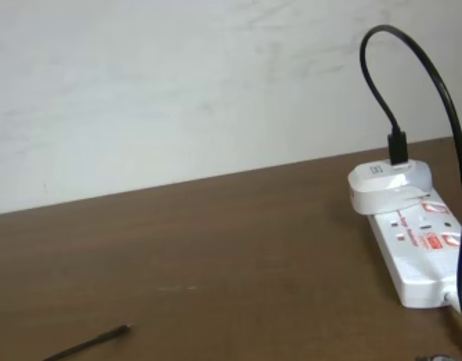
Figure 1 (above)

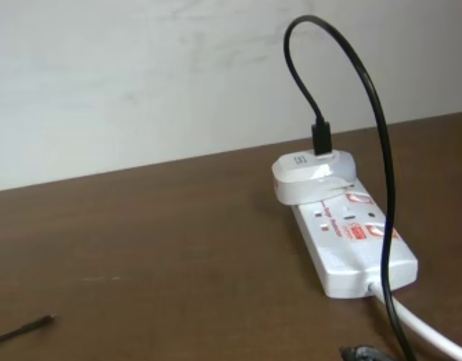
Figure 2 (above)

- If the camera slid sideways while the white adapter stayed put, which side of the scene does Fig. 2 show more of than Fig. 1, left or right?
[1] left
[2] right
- [2] right
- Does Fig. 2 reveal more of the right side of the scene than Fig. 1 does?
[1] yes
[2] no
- [1] yes
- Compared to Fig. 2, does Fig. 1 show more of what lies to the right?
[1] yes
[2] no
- [2] no
